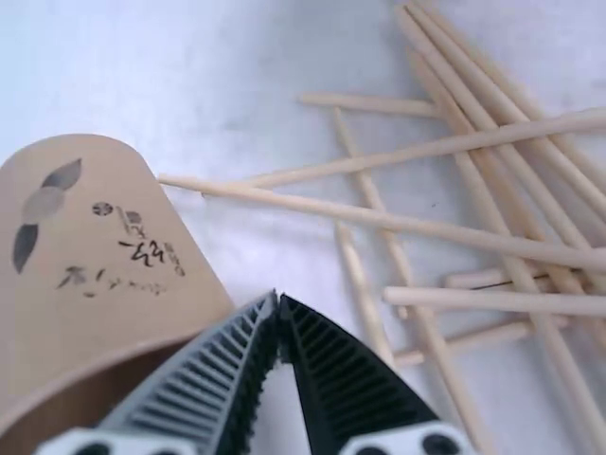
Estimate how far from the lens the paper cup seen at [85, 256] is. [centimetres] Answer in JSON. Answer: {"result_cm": 10.9}
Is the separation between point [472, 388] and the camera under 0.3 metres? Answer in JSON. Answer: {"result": true}
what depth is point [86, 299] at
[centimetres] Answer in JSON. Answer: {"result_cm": 10.2}
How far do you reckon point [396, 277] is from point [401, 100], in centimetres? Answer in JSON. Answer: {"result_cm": 6.7}
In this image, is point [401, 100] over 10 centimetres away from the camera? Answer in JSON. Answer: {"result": true}
